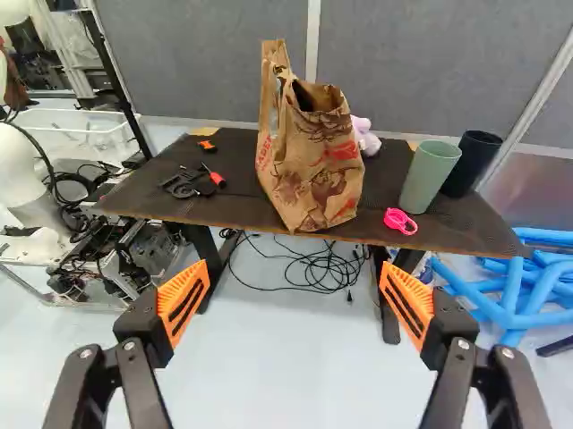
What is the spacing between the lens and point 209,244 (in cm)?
99.5

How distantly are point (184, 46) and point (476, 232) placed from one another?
4.109ft

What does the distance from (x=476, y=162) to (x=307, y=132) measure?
0.471 meters

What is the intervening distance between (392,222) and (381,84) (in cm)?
64.1

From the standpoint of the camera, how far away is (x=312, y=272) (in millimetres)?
1201

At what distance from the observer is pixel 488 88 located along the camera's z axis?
80.5 centimetres

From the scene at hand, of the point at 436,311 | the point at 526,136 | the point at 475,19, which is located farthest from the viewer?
the point at 526,136

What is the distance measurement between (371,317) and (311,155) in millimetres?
890

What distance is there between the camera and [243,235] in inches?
54.68

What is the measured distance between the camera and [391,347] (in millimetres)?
926

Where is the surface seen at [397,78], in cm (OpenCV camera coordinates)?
(39.7, -56.0, 81.9)

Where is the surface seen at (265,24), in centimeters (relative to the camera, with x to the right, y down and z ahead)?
(-11.0, -75.3, 80.0)

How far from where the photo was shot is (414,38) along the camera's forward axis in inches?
28.97

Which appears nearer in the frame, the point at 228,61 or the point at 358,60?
the point at 358,60

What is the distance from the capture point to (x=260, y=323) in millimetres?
986

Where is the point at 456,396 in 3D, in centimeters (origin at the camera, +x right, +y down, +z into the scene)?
(6.5, 7.0, 8.3)

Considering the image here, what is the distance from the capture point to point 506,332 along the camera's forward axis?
91.0 centimetres

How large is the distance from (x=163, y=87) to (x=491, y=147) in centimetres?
129.9

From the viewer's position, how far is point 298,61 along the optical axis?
858 mm

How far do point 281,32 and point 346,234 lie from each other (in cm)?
83.0

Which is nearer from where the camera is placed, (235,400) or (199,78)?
(235,400)

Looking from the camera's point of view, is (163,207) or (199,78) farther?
(199,78)

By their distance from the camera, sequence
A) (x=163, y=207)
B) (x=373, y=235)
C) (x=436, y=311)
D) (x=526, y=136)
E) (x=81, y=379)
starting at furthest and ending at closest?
(x=526, y=136), (x=163, y=207), (x=373, y=235), (x=436, y=311), (x=81, y=379)
